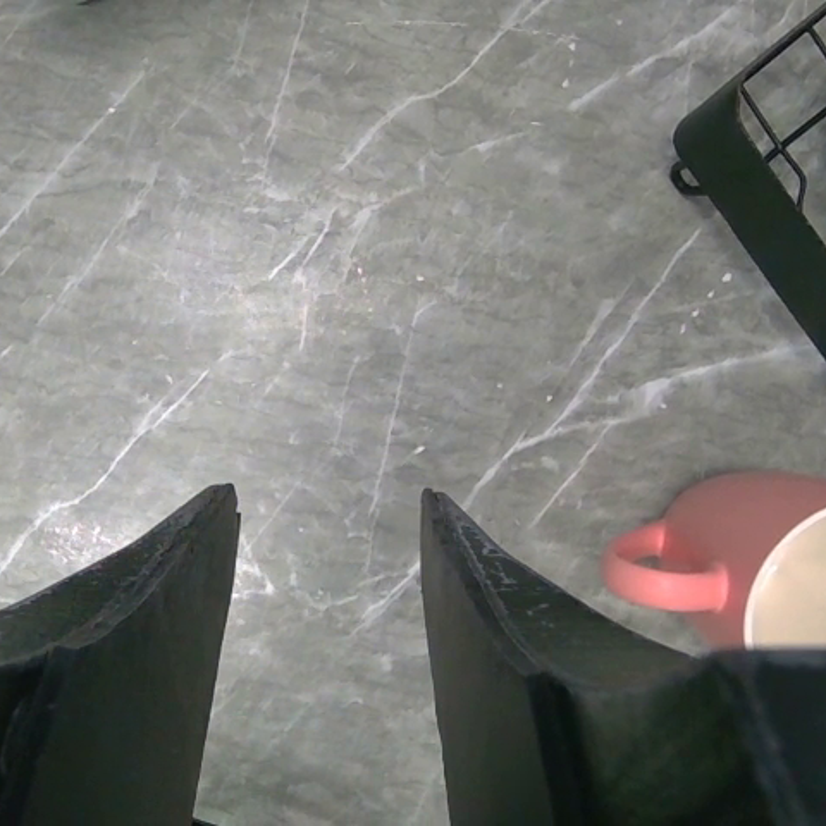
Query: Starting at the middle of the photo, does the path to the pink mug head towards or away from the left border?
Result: Away from.
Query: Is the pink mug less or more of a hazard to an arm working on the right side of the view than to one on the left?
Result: More.
